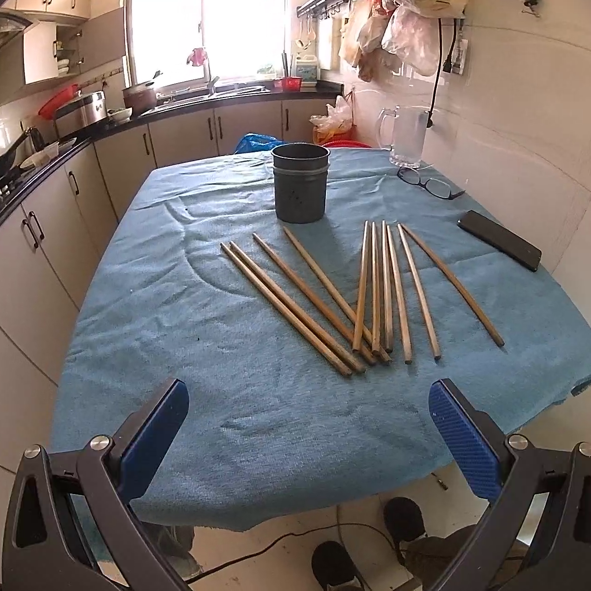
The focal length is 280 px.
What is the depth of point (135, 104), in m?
1.208
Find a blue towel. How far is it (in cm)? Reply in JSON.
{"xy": [220, 397], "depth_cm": 21.8}
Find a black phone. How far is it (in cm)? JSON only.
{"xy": [499, 239], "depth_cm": 39.8}
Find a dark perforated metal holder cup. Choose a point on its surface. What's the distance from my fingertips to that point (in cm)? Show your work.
Where the fingertips would meet: pixel (309, 372), depth ~ 13.1 cm
Dark perforated metal holder cup: pixel (300, 182), depth ~ 35.6 cm
Ahead = object depth - fingertip depth = 35.6 - 13.1 = 22.5 cm
Right of the fingertips ~ -1.1 cm
Down from the fingertips ~ -18.9 cm
Distance = sqrt(ahead**2 + right**2 + down**2) = sqrt(22.5**2 + (-1.1)**2 + (-18.9)**2) = 29.4 cm
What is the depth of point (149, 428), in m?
0.076
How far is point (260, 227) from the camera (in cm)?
39.6
